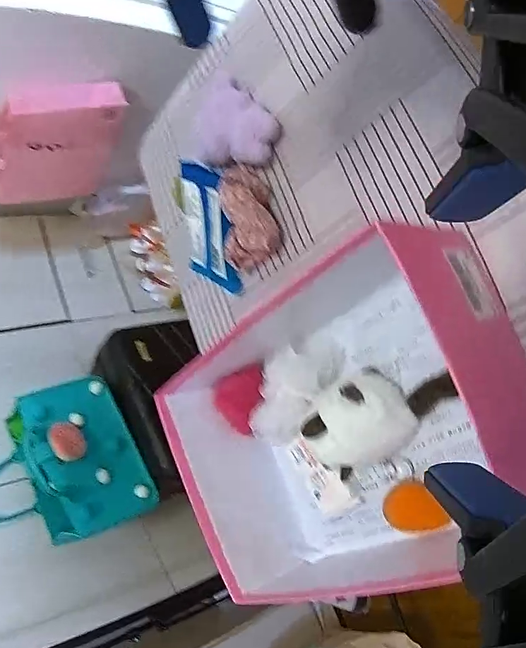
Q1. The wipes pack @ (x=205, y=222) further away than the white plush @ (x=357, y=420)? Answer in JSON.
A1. {"answer": true}

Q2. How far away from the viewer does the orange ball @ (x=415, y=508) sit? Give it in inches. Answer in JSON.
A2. {"answer_in": 14.5}

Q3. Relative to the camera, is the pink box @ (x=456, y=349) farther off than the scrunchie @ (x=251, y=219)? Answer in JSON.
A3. {"answer": false}

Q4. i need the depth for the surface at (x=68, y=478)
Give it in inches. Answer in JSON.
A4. {"answer_in": 35.0}

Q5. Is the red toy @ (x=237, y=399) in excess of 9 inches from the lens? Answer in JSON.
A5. {"answer": true}

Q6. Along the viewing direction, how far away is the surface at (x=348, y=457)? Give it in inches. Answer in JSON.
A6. {"answer_in": 14.4}

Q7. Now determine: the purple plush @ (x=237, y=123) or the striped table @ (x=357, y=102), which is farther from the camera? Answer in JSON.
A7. {"answer": "purple plush"}

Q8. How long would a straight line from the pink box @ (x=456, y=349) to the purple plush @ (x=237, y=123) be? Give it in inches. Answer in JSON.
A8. {"answer_in": 12.6}

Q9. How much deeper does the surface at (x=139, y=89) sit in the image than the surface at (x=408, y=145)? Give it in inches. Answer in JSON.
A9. {"answer_in": 28.1}

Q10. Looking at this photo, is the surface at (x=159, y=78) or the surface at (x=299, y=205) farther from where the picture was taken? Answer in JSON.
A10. {"answer": "surface at (x=159, y=78)"}

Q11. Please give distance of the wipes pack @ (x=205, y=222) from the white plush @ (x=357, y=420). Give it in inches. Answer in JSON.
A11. {"answer_in": 10.2}

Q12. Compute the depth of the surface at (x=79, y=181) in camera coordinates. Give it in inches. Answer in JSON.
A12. {"answer_in": 46.9}

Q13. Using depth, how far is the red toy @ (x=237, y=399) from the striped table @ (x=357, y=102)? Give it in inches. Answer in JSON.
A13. {"answer_in": 11.2}

